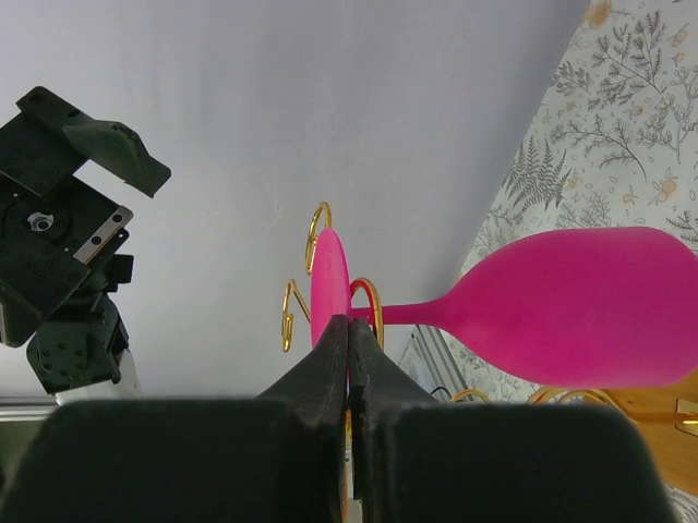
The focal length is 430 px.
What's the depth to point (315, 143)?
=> In camera coordinates, point (315, 143) has a depth of 60.3 cm.
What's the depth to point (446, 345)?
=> In camera coordinates, point (446, 345) has a depth of 75.4 cm.
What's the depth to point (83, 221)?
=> In camera coordinates, point (83, 221) has a depth of 28.8 cm.
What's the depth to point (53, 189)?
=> In camera coordinates, point (53, 189) has a depth of 27.5 cm.
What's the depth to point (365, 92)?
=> In camera coordinates, point (365, 92) has a depth of 57.3 cm.
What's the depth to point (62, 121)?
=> In camera coordinates, point (62, 121) has a depth of 27.5 cm.
